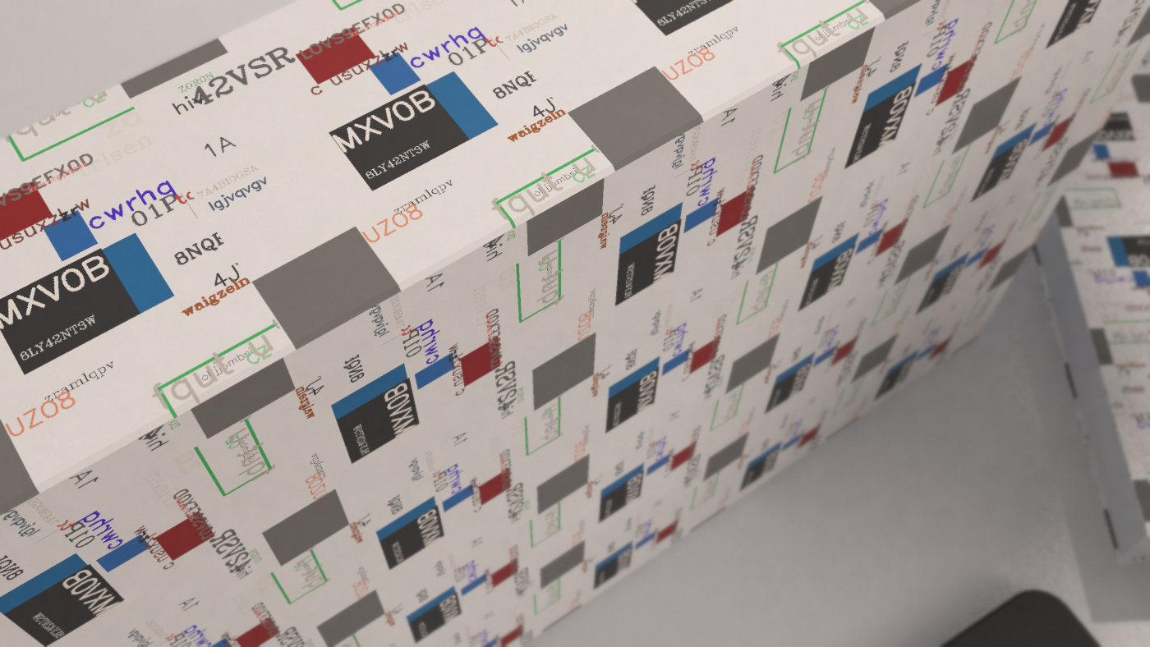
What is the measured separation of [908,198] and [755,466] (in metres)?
0.12

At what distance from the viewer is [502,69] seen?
19.5cm

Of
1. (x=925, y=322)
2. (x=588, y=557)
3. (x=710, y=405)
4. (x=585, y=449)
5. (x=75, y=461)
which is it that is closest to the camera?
(x=75, y=461)

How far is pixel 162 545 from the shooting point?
0.623 ft

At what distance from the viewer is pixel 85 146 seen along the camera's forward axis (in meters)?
0.19

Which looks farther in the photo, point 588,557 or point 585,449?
point 588,557

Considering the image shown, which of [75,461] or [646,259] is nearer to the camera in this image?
[75,461]

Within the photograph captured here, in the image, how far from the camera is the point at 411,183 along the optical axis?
18.4cm

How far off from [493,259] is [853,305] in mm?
146

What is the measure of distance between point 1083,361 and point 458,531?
0.763 feet

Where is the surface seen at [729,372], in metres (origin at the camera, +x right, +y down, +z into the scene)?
(0.036, 0.011, 0.289)

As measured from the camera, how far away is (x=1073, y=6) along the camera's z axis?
246 millimetres

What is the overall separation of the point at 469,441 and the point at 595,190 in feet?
0.21

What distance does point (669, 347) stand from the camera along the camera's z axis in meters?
0.25

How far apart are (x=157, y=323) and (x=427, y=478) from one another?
0.235 feet

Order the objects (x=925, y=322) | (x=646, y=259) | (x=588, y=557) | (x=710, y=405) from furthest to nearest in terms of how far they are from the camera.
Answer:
(x=925, y=322)
(x=588, y=557)
(x=710, y=405)
(x=646, y=259)

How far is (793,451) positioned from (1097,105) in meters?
0.13

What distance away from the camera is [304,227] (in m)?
0.18

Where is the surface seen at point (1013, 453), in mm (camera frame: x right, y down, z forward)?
(137, 41, 394)

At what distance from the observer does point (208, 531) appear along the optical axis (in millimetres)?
195

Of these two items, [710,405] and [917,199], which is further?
[710,405]

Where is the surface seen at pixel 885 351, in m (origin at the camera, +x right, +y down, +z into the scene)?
(0.088, 0.008, 0.356)

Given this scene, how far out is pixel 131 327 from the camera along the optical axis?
6.76 inches
